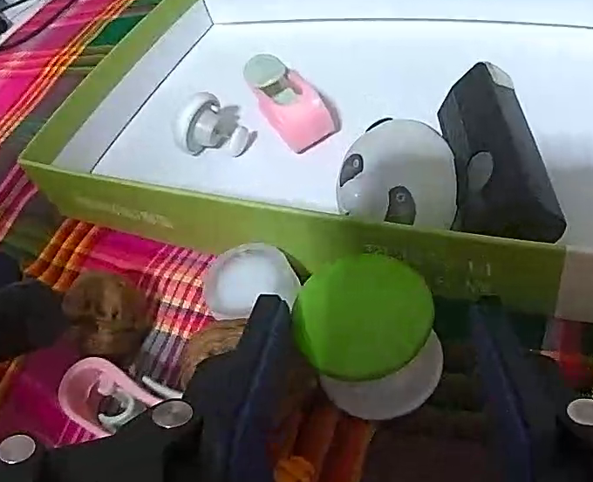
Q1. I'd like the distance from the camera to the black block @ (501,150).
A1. Looks like 14.2cm.

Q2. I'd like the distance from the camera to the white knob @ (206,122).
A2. Looks like 20.8cm.

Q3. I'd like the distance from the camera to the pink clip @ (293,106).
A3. Looks like 19.0cm.

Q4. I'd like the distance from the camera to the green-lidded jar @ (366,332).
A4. Looks like 11.7cm.

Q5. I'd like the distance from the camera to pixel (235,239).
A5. Looks like 16.7cm.

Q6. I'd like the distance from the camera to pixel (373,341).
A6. Looks like 11.6cm.

